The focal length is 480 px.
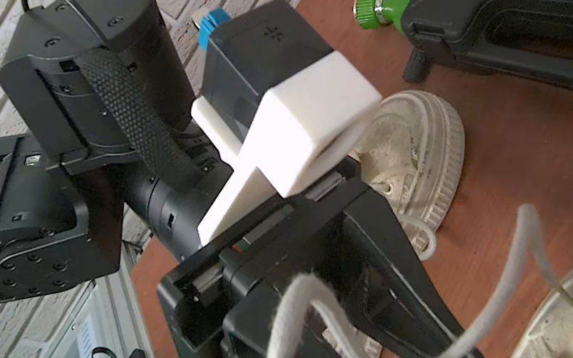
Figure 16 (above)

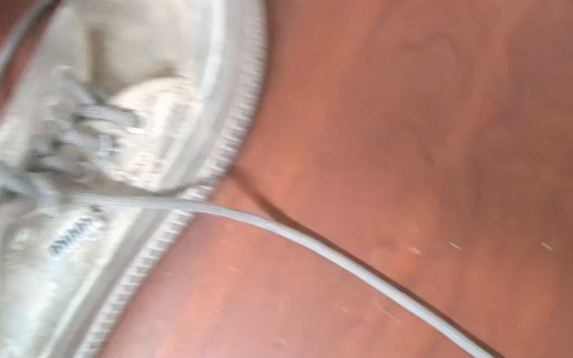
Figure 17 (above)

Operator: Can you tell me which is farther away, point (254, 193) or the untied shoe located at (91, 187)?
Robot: point (254, 193)
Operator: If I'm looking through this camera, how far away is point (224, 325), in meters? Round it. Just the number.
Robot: 0.23
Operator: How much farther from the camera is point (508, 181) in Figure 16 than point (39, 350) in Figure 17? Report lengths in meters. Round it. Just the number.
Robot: 0.15
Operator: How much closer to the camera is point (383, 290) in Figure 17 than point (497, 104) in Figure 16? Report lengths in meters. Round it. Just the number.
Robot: 0.15
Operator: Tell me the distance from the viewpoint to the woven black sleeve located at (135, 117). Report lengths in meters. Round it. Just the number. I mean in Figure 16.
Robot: 0.21
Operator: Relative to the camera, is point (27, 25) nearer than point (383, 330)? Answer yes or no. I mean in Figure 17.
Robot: no
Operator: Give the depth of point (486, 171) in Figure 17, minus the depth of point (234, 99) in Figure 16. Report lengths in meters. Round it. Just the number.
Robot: 0.07
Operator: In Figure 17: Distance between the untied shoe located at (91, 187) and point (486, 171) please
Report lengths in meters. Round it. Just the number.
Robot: 0.17
